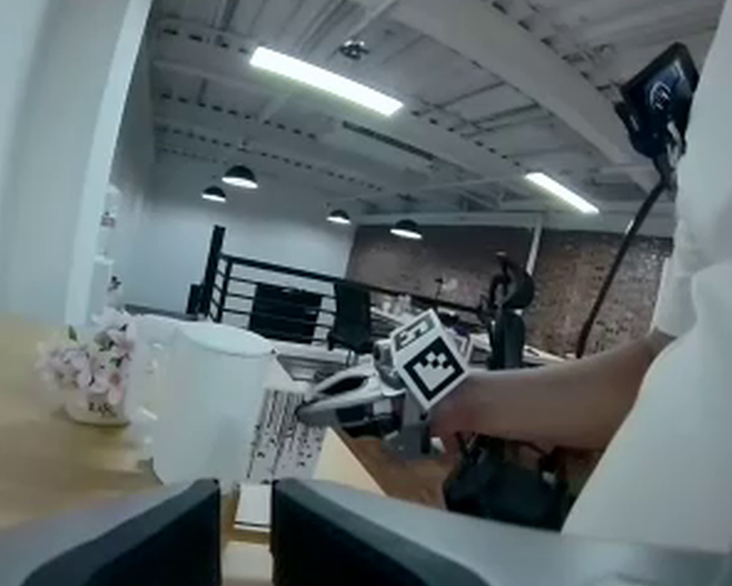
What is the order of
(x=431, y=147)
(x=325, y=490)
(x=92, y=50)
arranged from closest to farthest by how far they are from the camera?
(x=325, y=490) < (x=92, y=50) < (x=431, y=147)

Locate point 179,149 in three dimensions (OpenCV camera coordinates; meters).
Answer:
(-2.093, -1.730, 3.824)

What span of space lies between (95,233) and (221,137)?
9.862ft

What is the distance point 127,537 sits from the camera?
59 mm

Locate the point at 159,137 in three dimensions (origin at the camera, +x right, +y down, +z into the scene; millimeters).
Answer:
(-2313, -1888, 3716)

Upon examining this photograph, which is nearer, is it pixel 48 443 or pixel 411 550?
pixel 411 550

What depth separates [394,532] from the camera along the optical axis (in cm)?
7.6

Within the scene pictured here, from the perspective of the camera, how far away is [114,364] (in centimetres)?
44.5

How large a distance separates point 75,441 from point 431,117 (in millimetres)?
4119

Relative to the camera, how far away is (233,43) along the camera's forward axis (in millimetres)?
2721

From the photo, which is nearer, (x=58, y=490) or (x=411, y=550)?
(x=411, y=550)

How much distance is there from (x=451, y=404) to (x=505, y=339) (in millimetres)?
853

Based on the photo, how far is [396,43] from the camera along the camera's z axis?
104.80 inches

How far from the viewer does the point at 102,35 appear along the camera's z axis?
0.959 m

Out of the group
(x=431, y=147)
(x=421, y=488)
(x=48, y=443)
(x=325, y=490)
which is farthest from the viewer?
(x=431, y=147)

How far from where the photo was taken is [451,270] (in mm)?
4740

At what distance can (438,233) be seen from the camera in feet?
15.734

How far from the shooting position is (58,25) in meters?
0.858

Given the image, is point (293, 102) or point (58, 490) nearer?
point (58, 490)

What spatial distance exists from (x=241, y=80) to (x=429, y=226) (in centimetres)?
280.2

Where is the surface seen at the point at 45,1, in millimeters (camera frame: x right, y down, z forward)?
(-941, -989, 716)

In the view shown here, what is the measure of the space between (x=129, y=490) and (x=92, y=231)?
1.324 meters

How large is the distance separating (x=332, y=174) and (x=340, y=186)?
0.184m
